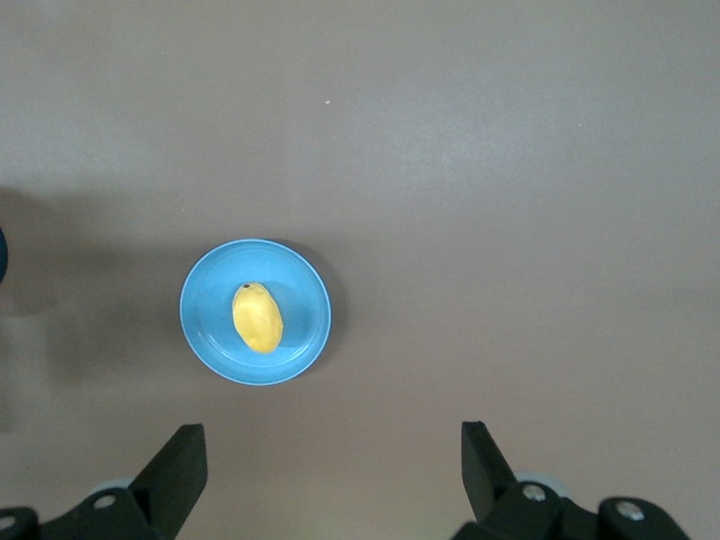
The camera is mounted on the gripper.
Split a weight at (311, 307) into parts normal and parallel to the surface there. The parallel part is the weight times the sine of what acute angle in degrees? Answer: about 16°
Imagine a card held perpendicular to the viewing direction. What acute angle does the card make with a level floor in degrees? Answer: about 10°
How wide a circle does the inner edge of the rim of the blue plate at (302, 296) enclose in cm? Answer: about 18.5 cm
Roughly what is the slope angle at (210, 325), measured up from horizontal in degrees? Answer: about 8°
